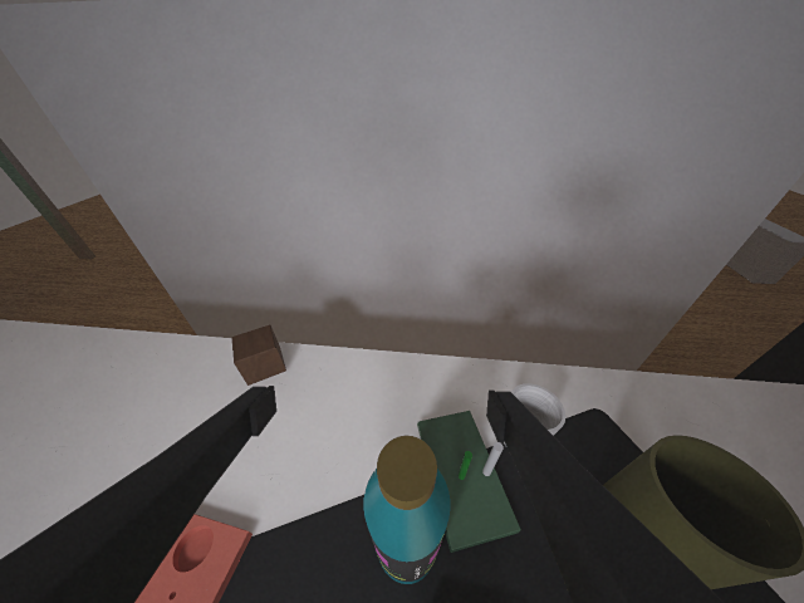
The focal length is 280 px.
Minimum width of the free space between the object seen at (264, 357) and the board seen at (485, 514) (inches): 7.6 in
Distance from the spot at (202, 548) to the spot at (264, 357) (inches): 7.2 in
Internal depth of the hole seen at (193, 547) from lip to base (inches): 0.4 in
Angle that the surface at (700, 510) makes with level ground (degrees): 90 deg
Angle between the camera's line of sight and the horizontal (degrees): 40 deg
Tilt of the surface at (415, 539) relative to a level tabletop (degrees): 68 deg
